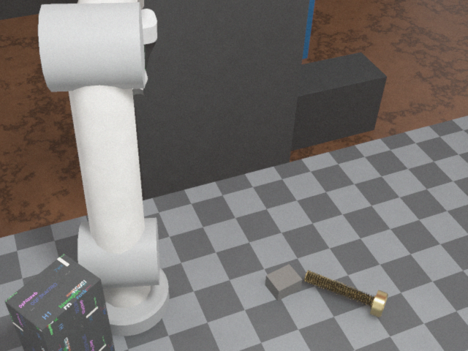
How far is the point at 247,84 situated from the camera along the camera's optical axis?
1.697 meters

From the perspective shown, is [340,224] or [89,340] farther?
[340,224]

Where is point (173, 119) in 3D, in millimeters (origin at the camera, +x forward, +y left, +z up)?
(1675, 170, 158)

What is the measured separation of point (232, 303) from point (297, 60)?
99.3 cm

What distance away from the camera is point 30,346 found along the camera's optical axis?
2.384 feet

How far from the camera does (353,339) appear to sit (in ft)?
2.790

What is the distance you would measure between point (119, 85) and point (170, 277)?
38.1 cm

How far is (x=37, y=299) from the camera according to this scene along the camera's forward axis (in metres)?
0.688

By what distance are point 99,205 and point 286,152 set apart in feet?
4.180

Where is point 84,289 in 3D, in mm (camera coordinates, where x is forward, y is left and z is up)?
(701, 176, -134)

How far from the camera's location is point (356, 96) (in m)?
2.299

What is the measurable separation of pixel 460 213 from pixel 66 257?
678 millimetres

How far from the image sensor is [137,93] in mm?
1101

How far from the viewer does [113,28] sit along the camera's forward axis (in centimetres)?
60.3

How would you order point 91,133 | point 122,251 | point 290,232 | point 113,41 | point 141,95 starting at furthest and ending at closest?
point 141,95
point 290,232
point 122,251
point 91,133
point 113,41

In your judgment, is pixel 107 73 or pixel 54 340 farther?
pixel 54 340

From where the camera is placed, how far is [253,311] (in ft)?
2.887

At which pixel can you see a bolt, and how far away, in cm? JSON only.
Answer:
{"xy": [349, 292], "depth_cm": 88.2}
